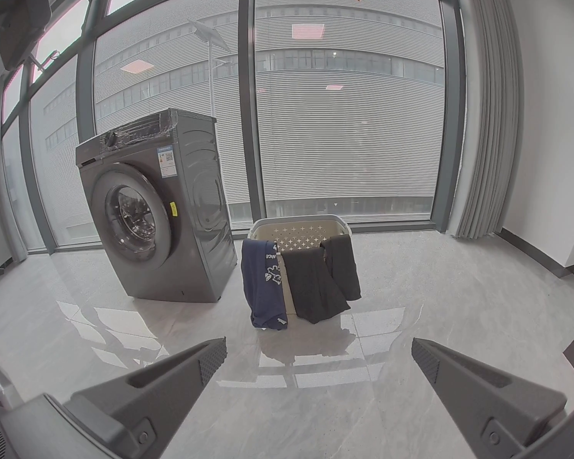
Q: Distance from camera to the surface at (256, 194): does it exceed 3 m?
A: no
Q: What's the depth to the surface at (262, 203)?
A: 1.43 m
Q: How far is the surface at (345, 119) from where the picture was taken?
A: 1.26 m
